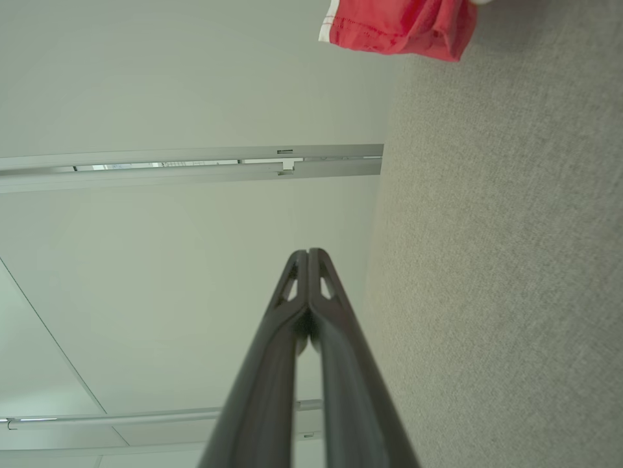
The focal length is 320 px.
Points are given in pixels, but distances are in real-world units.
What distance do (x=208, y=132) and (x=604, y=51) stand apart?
567 millimetres

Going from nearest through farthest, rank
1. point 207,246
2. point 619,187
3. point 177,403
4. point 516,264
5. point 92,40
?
1. point 619,187
2. point 516,264
3. point 92,40
4. point 207,246
5. point 177,403

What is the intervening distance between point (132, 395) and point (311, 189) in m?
0.829

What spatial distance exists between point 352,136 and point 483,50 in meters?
0.433

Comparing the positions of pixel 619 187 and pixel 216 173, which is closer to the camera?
pixel 619 187

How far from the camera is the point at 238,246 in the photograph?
28.28 inches

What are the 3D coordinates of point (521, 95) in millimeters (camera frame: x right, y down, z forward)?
(113, -75, 174)

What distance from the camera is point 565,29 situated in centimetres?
14.5

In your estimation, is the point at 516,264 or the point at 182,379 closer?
the point at 516,264

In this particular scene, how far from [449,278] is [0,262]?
0.922m

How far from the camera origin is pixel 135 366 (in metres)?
0.874

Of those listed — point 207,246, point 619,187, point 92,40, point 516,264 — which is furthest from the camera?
point 207,246

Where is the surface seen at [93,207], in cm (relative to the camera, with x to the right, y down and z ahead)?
(-44.8, -5.4, 63.4)

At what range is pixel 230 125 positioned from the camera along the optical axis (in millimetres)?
587

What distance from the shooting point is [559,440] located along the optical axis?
0.508 ft

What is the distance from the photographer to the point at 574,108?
0.470 ft

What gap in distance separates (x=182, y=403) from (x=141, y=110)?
34.10 inches

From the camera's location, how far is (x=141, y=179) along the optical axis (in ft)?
2.007

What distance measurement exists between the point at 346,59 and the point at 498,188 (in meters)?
0.464

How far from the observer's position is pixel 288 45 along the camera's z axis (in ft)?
1.765

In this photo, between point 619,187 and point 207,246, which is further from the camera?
point 207,246

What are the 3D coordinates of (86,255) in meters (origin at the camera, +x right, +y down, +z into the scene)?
(-0.501, 0.047, 0.686)

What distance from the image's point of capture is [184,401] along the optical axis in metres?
0.971
